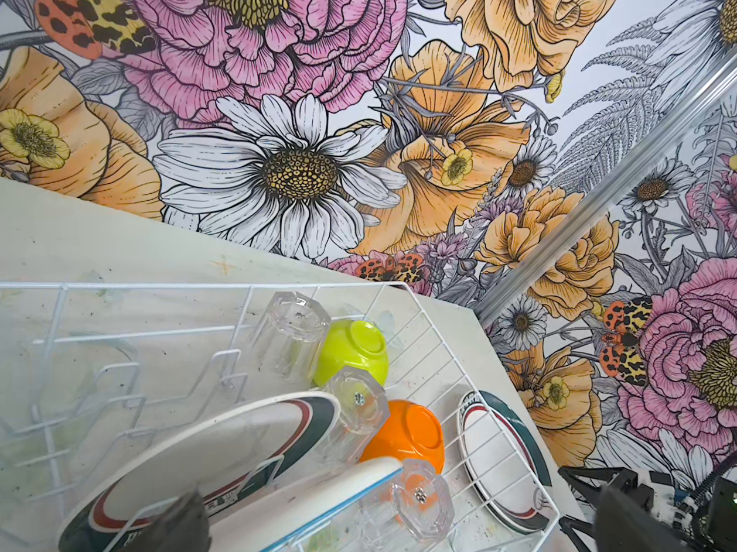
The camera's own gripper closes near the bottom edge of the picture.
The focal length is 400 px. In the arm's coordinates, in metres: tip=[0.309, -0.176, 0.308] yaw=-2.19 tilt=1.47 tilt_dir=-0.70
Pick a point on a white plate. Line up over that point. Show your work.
White plate: at (310, 500)
Spot straight below the gripper: below the picture
Gap right in the picture ≈ 0.017 m
Gap up in the picture ≈ 0.055 m
Picture right, in the arm's axes = (cos(yaw), sin(yaw)) = (cos(-2.19), sin(-2.19)) = (-0.580, -0.814)
Picture up, in the arm's axes = (-sin(yaw), cos(yaw)) = (0.814, -0.580)
Move = gap right · picture right + gap up · picture up = 0.017 · (-0.580, -0.814) + 0.055 · (0.814, -0.580) = (0.035, -0.046) m
Target = tip + move = (0.309, -0.176) + (0.035, -0.046) = (0.344, -0.222) m
Distance to move = √(0.035² + (-0.046)²) = 0.058 m
Lined up to begin with (within 0.02 m)? 0.058 ≥ 0.02, so no
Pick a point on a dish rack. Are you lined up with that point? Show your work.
Dish rack: at (68, 373)
Spot straight below the gripper: below the picture
Gap right in the picture ≈ -0.142 m
Gap up in the picture ≈ 0.201 m
Picture right, in the arm's axes = (cos(yaw), sin(yaw)) = (cos(-2.19), sin(-2.19)) = (-0.580, -0.814)
Picture up, in the arm's axes = (-sin(yaw), cos(yaw)) = (0.814, -0.580)
Move = gap right · picture right + gap up · picture up = -0.142 · (-0.580, -0.814) + 0.201 · (0.814, -0.580) = (0.246, -0.001) m
Target = tip + move = (0.309, -0.176) + (0.246, -0.001) = (0.555, -0.177) m
Distance to move = √(0.246² + (-0.001)²) = 0.246 m
Lined up (within 0.02 m)? 0.246 ≥ 0.02, so no
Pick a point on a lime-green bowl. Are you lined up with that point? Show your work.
Lime-green bowl: at (353, 346)
Spot straight below the gripper: below the picture
Gap right in the picture ≈ 0.085 m
Gap up in the picture ≈ 0.308 m
Picture right, in the arm's axes = (cos(yaw), sin(yaw)) = (cos(-2.19), sin(-2.19)) = (-0.580, -0.814)
Picture up, in the arm's axes = (-sin(yaw), cos(yaw)) = (0.814, -0.580)
Move = gap right · picture right + gap up · picture up = 0.085 · (-0.580, -0.814) + 0.308 · (0.814, -0.580) = (0.201, -0.248) m
Target = tip + move = (0.309, -0.176) + (0.201, -0.248) = (0.510, -0.424) m
Distance to move = √(0.201² + (-0.248)²) = 0.319 m
Lined up (within 0.02 m)? 0.319 ≥ 0.02, so no
